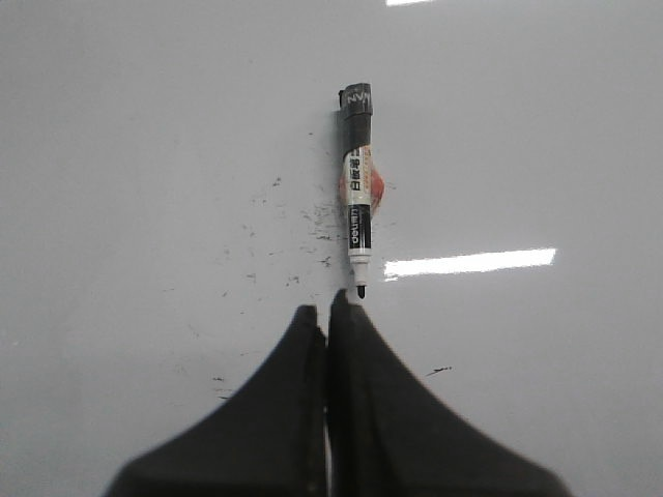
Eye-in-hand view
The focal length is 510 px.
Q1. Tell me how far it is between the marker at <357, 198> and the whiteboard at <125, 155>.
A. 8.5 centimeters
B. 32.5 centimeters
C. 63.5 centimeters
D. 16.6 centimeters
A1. D

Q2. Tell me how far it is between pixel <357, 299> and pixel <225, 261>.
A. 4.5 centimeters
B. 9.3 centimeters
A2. B

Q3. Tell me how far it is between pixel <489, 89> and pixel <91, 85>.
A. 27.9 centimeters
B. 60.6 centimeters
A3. A

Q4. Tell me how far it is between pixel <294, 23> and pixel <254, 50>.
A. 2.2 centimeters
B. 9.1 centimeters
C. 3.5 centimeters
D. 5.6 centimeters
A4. C

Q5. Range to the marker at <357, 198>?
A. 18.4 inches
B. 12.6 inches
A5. B

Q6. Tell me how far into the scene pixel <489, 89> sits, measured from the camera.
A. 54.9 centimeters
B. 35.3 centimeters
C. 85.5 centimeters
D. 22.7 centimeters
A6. B

